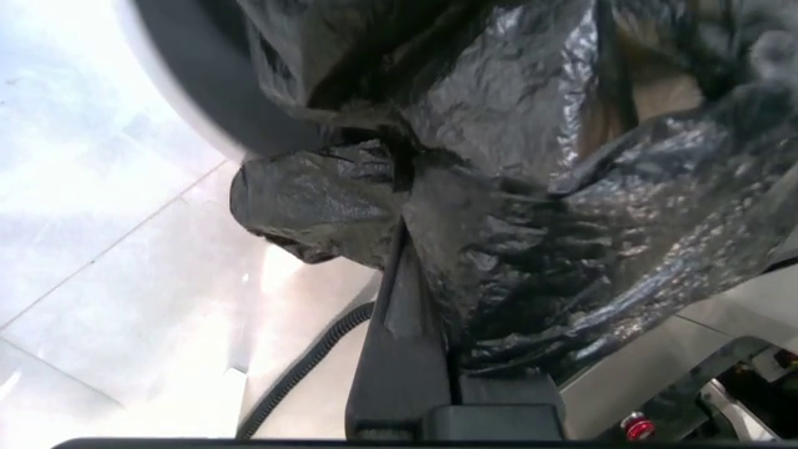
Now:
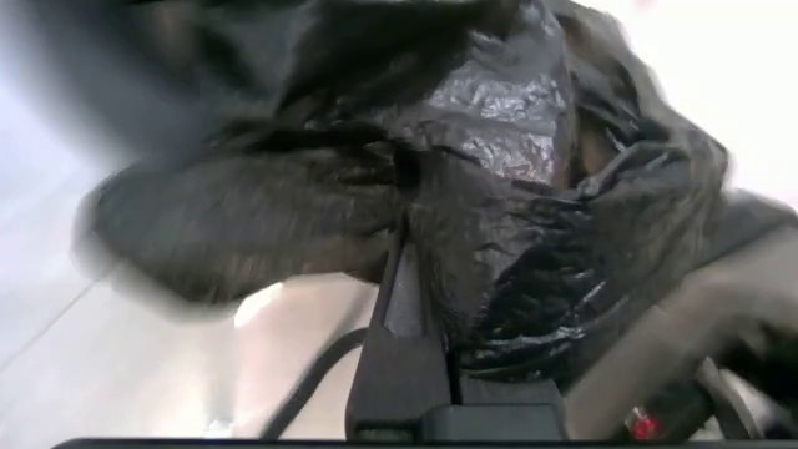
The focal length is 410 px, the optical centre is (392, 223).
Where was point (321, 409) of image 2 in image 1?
[330, 373]
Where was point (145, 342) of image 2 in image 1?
[182, 284]
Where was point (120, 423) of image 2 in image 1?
[150, 354]
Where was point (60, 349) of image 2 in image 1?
[109, 278]
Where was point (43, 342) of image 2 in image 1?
[95, 269]
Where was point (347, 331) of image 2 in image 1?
[366, 304]
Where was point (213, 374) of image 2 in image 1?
[238, 324]
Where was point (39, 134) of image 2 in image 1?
[117, 81]
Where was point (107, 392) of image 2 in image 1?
[143, 323]
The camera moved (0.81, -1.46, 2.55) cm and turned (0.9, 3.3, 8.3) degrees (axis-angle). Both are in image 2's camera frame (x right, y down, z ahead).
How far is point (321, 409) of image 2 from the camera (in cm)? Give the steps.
Match in image 1: (330, 373)
Lens distortion: small
Without the rotation = (330, 373) rotated by (-0.9, -3.3, -8.3) degrees = (328, 391)
Shift in y = 391 - 409 = -18 px
Pixels from centre = 391 - 223 = 168 px
Depth = (focal length * move down - pixels from centre * move ahead) / shift = (410 * (-1.46) - 168 * 2.55) / (-18) = (-598.6 - 428.4) / (-18) = -1027 / (-18) = 57.1 cm
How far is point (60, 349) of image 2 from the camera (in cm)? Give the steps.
Match in image 1: (109, 278)
Lens distortion: small
Without the rotation = (109, 278) rotated by (-0.9, -3.3, -8.3) degrees = (84, 331)
Shift in x = 84 - 60 = 24 px
Pixels from centre = 84 - 392 = -308 px
Depth = (focal length * move right - pixels from centre * move ahead) / shift = (410 * 0.81 - (-308) * 2.55) / 24 = (332.1 - (-785.4)) / 24 = 1117.5 / 24 = 46.6 cm
